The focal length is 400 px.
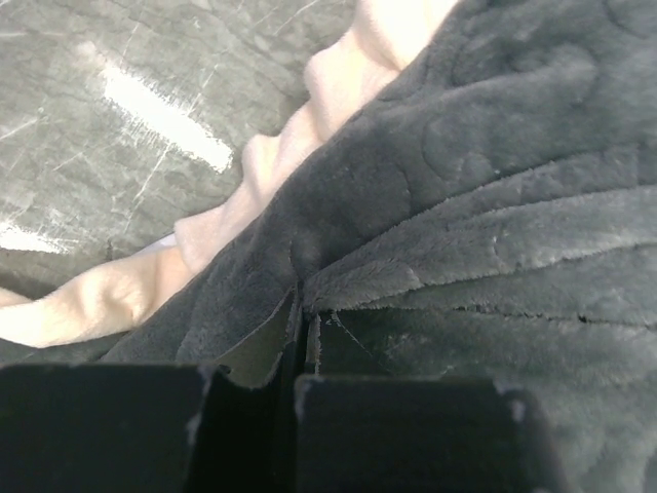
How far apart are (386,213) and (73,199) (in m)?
0.17

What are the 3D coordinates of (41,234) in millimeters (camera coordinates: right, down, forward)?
(-152, -8, 212)

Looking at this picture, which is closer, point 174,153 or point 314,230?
point 314,230

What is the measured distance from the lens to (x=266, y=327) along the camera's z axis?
103mm

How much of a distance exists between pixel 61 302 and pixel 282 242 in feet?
0.39

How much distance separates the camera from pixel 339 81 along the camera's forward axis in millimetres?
206

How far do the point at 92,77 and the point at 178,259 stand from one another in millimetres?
105

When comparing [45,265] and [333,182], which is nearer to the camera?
[333,182]

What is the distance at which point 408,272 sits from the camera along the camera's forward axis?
12.1 cm

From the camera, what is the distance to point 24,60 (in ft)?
0.65

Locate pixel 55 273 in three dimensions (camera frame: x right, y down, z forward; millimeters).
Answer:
(-148, 13, 217)

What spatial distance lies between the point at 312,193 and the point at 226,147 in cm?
10.1

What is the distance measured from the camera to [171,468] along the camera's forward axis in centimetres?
3.1

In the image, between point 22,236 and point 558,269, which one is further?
point 22,236

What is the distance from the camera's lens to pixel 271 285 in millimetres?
159

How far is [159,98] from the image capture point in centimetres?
22.0

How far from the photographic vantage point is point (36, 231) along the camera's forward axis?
21.1 cm

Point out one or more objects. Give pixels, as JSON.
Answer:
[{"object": "grey plush", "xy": [493, 185]}]
